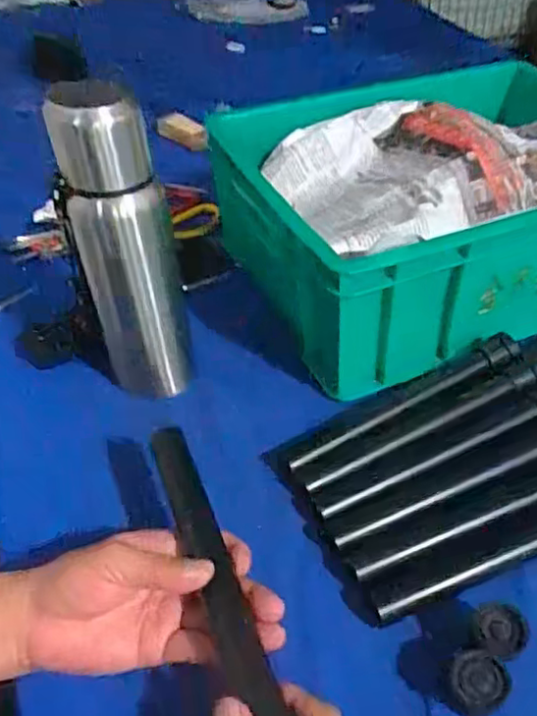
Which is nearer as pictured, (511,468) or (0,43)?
(511,468)

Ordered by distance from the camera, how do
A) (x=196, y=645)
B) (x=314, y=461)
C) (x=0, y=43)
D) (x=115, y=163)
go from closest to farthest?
(x=196, y=645), (x=115, y=163), (x=314, y=461), (x=0, y=43)

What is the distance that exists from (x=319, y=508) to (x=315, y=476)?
0.029 meters

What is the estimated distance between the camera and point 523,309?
573 mm

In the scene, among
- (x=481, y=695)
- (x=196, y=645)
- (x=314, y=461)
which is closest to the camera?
(x=481, y=695)

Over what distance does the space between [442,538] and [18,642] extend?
277 millimetres

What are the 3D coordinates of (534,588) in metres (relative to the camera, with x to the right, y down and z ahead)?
(0.182, 0.158, 0.390)

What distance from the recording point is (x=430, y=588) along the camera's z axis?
38.9cm

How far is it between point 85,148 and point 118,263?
0.284 ft

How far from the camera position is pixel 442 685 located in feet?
1.125

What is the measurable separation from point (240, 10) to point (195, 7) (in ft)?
0.271

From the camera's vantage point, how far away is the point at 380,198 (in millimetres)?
549

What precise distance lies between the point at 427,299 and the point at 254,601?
0.923 feet

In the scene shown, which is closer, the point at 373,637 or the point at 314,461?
the point at 373,637

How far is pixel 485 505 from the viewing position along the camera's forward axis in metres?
0.433

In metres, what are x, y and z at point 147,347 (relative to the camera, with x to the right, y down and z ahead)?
(-0.098, -0.006, 0.536)

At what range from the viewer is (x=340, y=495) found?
0.451 m

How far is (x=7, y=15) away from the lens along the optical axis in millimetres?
1317

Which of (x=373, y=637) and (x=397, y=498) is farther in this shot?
(x=397, y=498)

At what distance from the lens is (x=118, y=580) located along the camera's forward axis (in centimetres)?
36.0

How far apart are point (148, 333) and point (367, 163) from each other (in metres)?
0.292

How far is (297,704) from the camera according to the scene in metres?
0.306

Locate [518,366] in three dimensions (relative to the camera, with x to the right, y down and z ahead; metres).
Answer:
(0.222, 0.009, 0.525)
